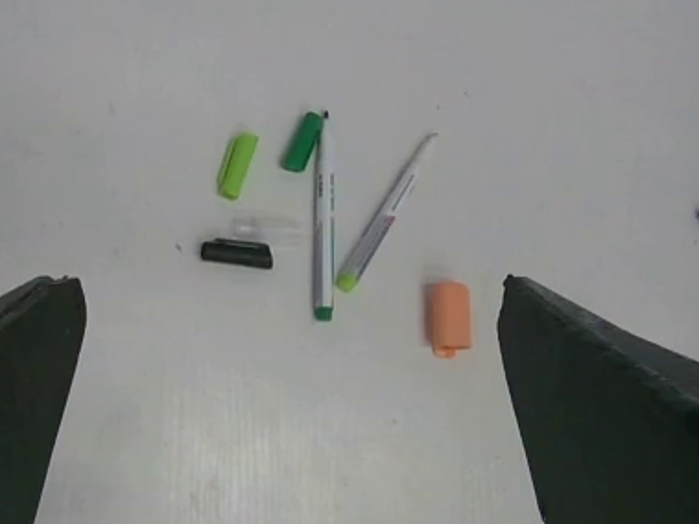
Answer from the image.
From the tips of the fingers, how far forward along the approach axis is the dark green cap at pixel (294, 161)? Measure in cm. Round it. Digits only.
22
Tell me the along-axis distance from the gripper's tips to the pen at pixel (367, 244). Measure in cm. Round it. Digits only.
19
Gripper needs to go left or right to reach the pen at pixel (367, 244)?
right
